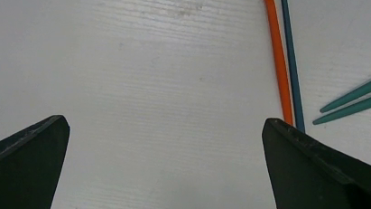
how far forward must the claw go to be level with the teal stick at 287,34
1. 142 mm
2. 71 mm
1.
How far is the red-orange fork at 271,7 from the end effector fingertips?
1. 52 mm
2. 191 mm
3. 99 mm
2.
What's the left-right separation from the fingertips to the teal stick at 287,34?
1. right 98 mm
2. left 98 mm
1.
